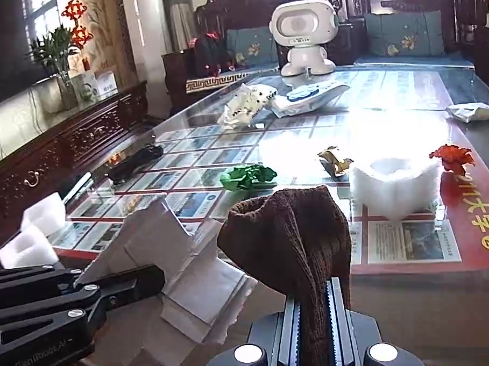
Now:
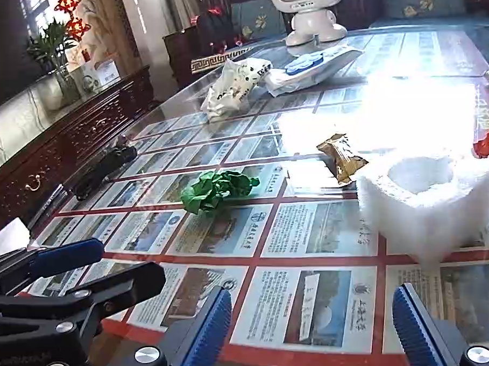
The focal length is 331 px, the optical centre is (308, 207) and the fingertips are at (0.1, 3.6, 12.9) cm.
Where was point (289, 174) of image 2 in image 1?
[297, 171]
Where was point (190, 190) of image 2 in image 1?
[226, 176]
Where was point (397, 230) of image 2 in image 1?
[374, 198]
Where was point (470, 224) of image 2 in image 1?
[421, 198]
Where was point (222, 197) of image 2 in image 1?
[252, 182]
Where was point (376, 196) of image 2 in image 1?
[362, 179]
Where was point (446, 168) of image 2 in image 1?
[406, 163]
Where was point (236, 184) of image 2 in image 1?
[263, 173]
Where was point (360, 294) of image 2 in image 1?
[352, 235]
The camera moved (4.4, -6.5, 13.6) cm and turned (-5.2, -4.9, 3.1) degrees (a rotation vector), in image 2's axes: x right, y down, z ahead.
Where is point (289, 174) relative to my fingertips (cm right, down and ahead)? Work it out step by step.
Match in image 1: (297, 171)
Lens distortion: small
With the camera's turn undone = (297, 171) rotated by (5.2, 4.9, -3.1) degrees = (323, 140)
Shift in x = 323 − 289 = 34 px
Pixels from centre = 323 − 308 = 15 px
Depth = (focal length × move right − pixels from centre × move ahead) / shift = (331 × 4.4 − 15 × 13.6) / 34 = (1456.4 − 204) / 34 = 1252.4 / 34 = 36.8 cm
Right of the camera = (x − centre x) × depth / focal length = (289 − 308) × 36.8 / 331 = -2.1 cm
Down from the camera = (y − centre y) × depth / focal length = (174 − 207) × 36.8 / 331 = -3.7 cm
From the fingertips = (right, down, depth) − fingertips = (-2.1, -3.7, 36.8) − (0.1, 3.6, 12.9) = (-2.2, -7.3, 23.9) cm
Would closing now pinch that exact spot? no
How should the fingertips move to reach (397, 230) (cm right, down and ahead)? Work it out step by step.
Match in image 1: (374, 198)
Lens distortion: small
With the camera's turn undone = (374, 198) rotated by (5.2, 4.9, -3.1) degrees = (403, 163)
Shift in y = 163 − 230 = -67 px
Pixels from centre = 163 − 207 = -44 px
Depth = (focal length × move down − pixels from centre × move ahead) / shift = (331 × (-6.5) − (-44) × 13.6) / (-67) = (-2151.5 − (-598.4)) / (-67) = -1553.1 / (-67) = 23.2 cm
Right of the camera = (x − centre x) × depth / focal length = (397 − 308) × 23.2 / 331 = 6.2 cm
Down from the camera = (y − centre y) × depth / focal length = (230 − 207) × 23.2 / 331 = 1.6 cm
From the fingertips = (right, down, depth) − fingertips = (6.2, 1.6, 23.2) − (0.1, 3.6, 12.9) = (6.1, -2.0, 10.3) cm
Would closing now pinch that exact spot? no
